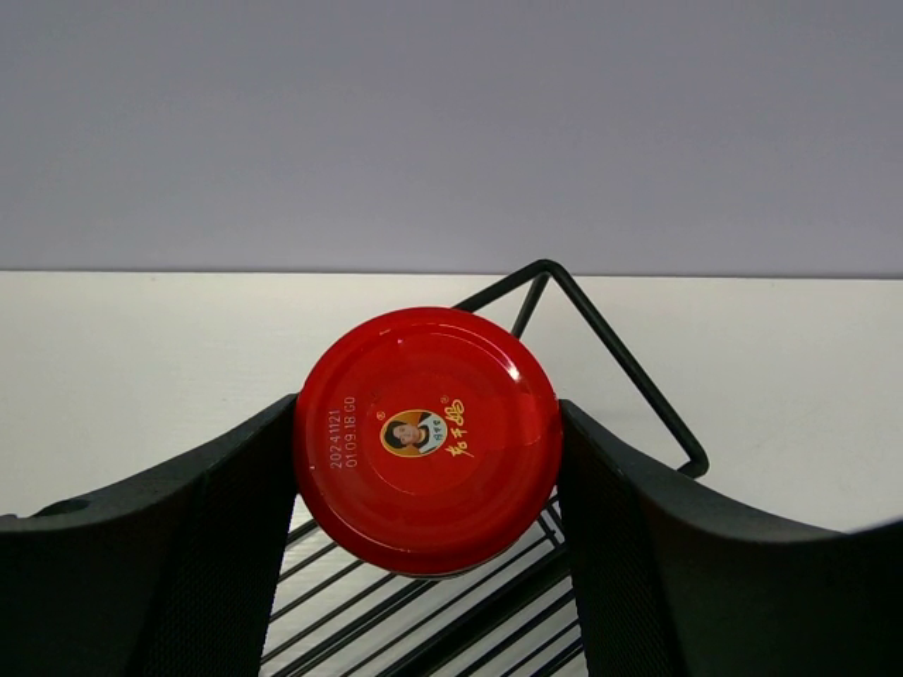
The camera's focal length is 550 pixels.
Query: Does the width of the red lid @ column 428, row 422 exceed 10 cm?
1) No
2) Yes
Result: 1
